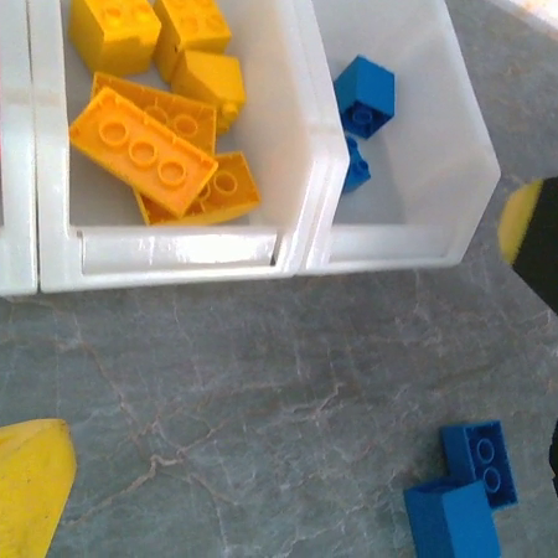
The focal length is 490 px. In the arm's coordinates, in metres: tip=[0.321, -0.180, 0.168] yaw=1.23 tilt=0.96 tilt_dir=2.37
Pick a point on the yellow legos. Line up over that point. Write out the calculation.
Yellow legos: at (148, 149)
Spot straight below the gripper: (137, 452)
Offset right in the picture ≈ -0.019 m (as if seen from straight overhead; perspective puts the point's pixel right of the landing spot)
Offset up in the picture ≈ 0.133 m
Picture right, in the arm's axes = (cos(yaw), sin(yaw)) = (cos(1.23), sin(1.23)) = (0.334, 0.942)
Picture up, in the arm's axes = (-sin(yaw), cos(yaw)) = (-0.942, 0.334)
Move = offset right × picture right + offset up × picture up = -0.019 × (0.334, 0.942) + 0.133 × (-0.942, 0.334) = (-0.132, 0.027) m
New position = tip + move = (0.321, -0.180) + (-0.132, 0.027) = (0.189, -0.153) m
Distance to move = √((-0.132)² + 0.027²) = 0.135 m
Lined up before the move (within 0.02 m)? 0.135 ≥ 0.02, so no
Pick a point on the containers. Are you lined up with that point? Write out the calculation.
Containers: at (306, 174)
Spot straight below the gripper: (137, 452)
Offset right in the picture ≈ 0.047 m
Offset up in the picture ≈ 0.119 m
Picture right, in the arm's axes = (cos(yaw), sin(yaw)) = (cos(1.23), sin(1.23)) = (0.334, 0.942)
Picture up, in the arm's axes = (-sin(yaw), cos(yaw)) = (-0.942, 0.334)
Move = offset right × picture right + offset up × picture up = 0.047 × (0.334, 0.942) + 0.119 × (-0.942, 0.334) = (-0.096, 0.084) m
New position = tip + move = (0.321, -0.180) + (-0.096, 0.084) = (0.225, -0.096) m
Distance to move = √((-0.096)² + 0.084²) = 0.128 m
Lined up (within 0.02 m)? 0.128 ≥ 0.02, so no
